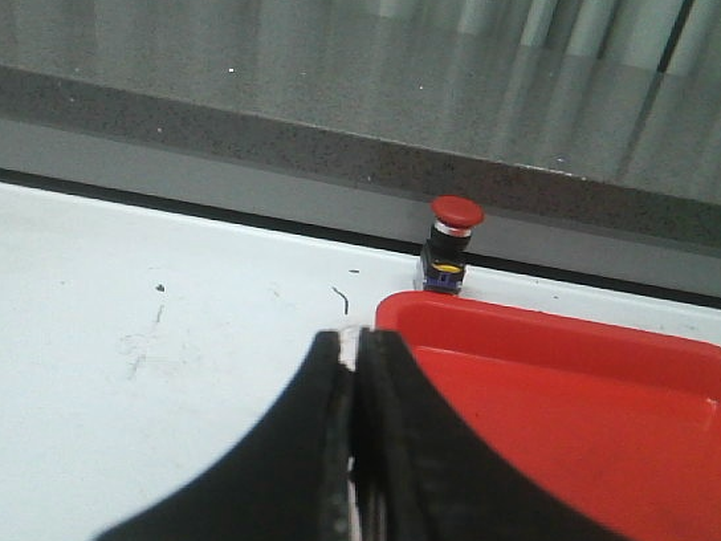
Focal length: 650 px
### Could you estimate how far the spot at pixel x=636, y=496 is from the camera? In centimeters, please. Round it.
approx. 36 cm

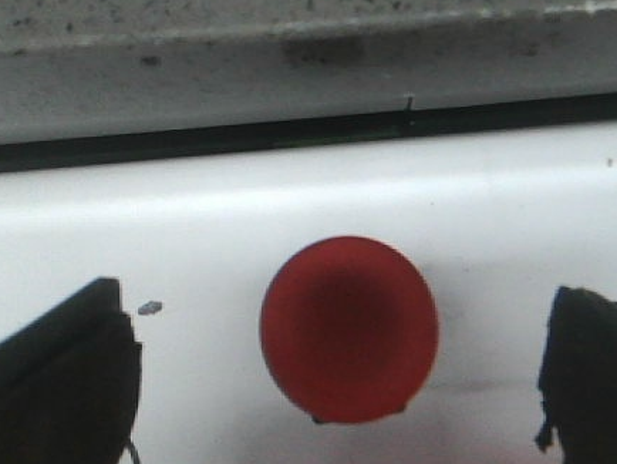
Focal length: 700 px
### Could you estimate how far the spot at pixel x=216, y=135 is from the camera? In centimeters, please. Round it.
approx. 24 cm

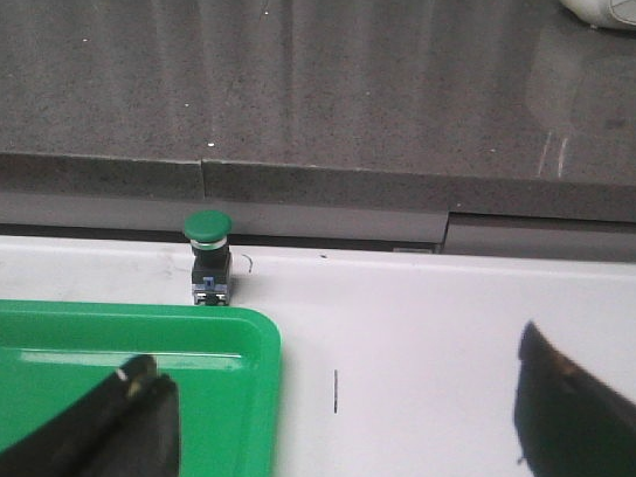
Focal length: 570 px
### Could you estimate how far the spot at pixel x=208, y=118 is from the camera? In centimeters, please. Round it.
approx. 56 cm

